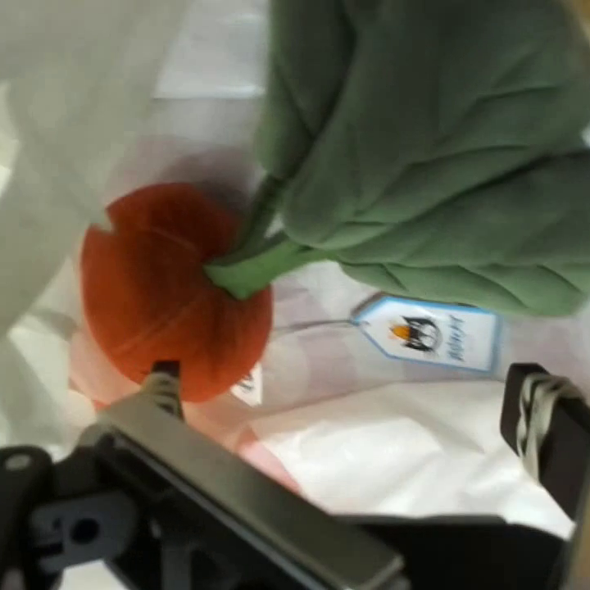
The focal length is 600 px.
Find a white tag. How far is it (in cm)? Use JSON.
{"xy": [419, 330], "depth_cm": 21.3}
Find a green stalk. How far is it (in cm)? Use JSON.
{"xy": [245, 271], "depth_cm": 18.2}
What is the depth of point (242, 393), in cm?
25.5
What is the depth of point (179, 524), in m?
0.092
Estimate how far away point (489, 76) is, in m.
0.127
